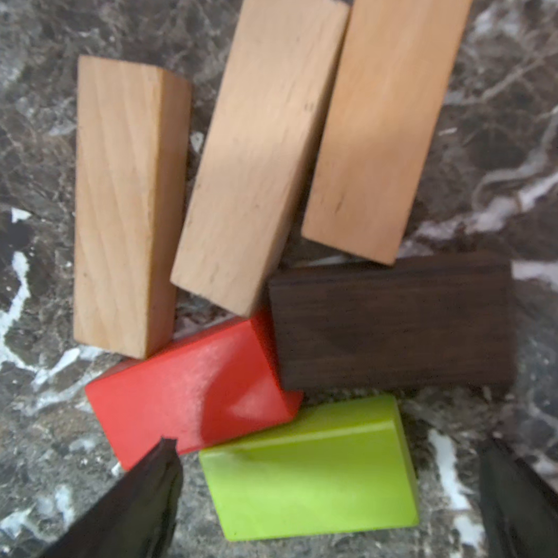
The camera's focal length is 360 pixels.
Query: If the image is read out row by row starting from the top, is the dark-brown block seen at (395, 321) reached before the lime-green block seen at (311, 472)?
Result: yes
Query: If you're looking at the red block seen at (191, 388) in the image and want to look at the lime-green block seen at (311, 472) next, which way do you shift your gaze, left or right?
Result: right
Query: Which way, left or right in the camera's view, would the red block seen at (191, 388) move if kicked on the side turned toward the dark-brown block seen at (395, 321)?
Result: left
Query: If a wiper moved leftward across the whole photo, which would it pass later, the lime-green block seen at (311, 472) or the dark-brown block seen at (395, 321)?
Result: the lime-green block
